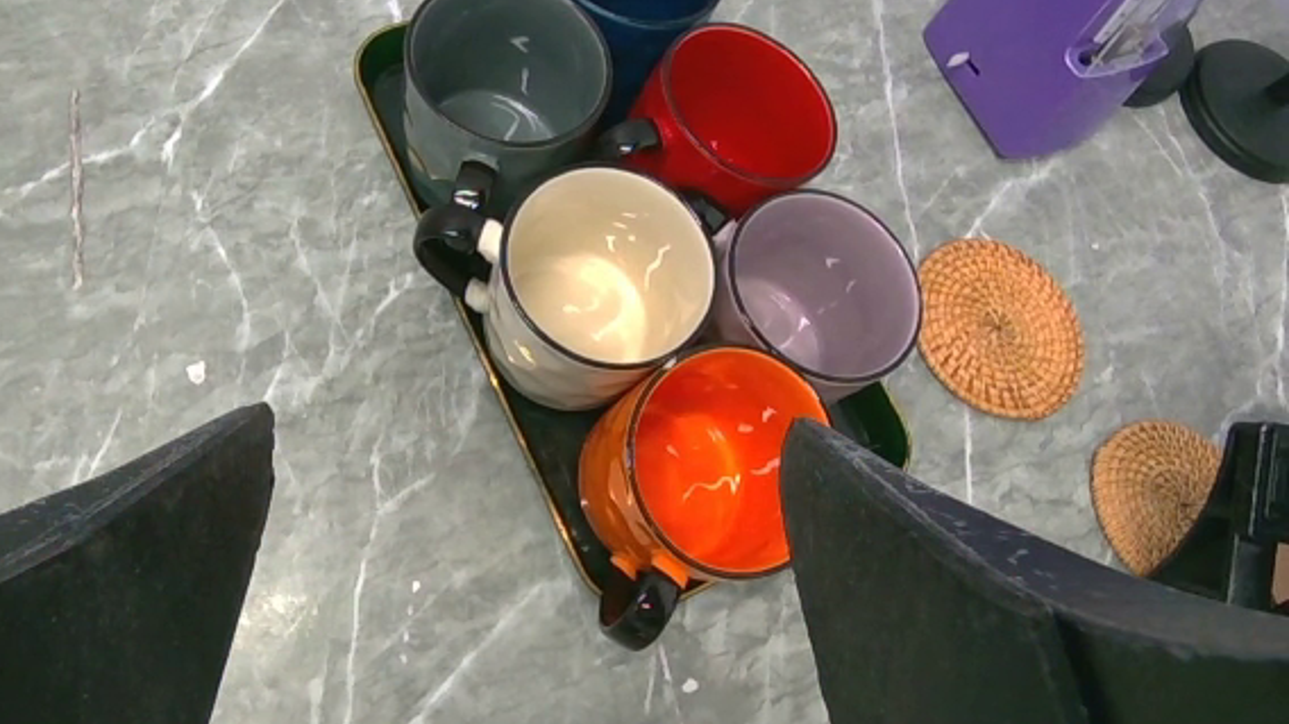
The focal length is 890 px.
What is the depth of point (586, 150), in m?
0.384
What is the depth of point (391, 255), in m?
0.433
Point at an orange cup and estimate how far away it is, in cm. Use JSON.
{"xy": [681, 459], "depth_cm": 40.7}
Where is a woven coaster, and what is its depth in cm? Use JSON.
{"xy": [1004, 346], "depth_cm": 48.6}
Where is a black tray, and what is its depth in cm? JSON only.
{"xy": [550, 436], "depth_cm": 40.9}
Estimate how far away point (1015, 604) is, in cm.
7.2
